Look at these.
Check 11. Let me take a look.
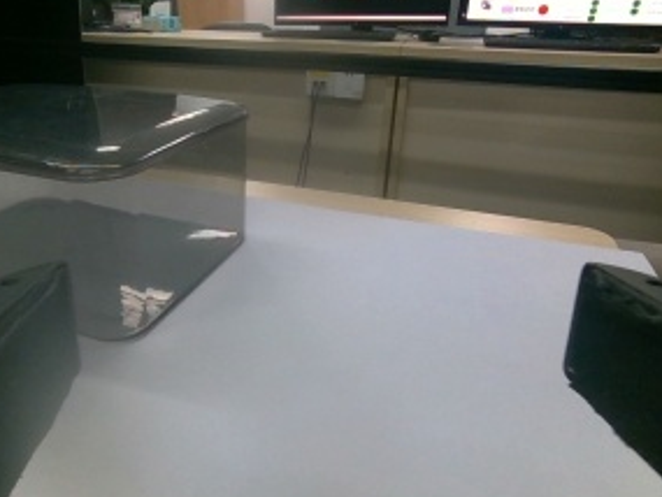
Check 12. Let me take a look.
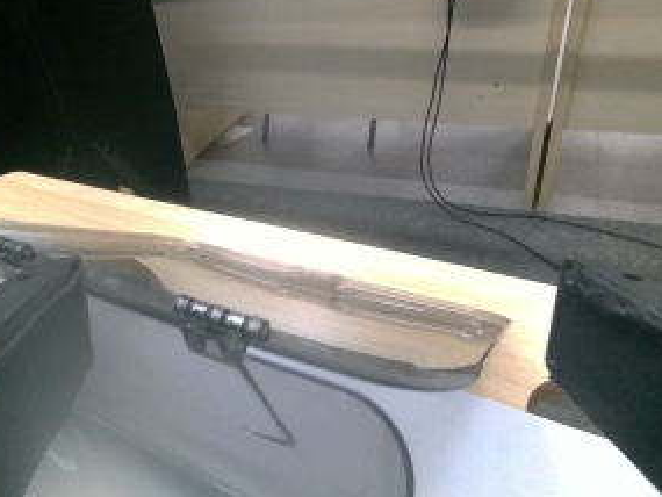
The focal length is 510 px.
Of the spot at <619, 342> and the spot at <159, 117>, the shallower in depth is the spot at <619, 342>.
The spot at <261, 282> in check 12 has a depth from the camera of 0.32 m.
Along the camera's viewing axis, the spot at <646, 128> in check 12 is 1.20 m out.
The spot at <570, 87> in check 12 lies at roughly 1.20 m from the camera.
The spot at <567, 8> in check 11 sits 1.56 m from the camera.
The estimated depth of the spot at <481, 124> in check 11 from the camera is 1.48 m.
